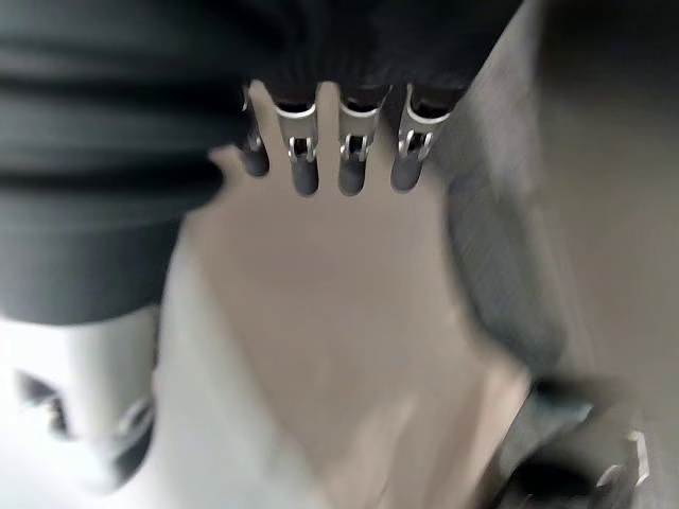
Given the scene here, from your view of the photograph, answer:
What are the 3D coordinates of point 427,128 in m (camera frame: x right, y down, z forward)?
(0.034, -0.049, 0.113)

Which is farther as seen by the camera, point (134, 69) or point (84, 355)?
point (84, 355)

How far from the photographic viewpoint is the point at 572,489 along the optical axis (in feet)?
1.02

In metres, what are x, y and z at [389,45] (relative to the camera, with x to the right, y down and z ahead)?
(0.011, -0.042, 0.060)

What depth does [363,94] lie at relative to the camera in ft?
0.37

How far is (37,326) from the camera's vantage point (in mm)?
69

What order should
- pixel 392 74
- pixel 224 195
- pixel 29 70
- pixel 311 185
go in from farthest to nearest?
pixel 224 195 → pixel 311 185 → pixel 392 74 → pixel 29 70

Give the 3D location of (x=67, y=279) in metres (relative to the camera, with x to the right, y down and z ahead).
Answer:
(-0.053, 0.003, 0.064)

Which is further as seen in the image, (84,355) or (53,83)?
(84,355)

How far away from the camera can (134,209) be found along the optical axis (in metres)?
0.06

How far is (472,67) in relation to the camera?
6.9 cm

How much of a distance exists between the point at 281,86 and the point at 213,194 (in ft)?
0.08

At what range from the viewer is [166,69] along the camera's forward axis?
0.155ft

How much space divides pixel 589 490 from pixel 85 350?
1.410 ft

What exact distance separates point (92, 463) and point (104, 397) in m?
0.03

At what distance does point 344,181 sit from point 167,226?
0.11m

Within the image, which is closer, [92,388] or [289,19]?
[289,19]

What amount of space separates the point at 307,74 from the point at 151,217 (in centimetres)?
4.2

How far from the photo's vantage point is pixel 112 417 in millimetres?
104

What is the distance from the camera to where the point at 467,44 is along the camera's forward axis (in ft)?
0.20

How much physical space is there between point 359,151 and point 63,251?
0.12 meters

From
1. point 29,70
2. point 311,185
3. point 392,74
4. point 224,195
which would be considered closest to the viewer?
point 29,70

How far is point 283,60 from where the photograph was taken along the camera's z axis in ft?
0.19
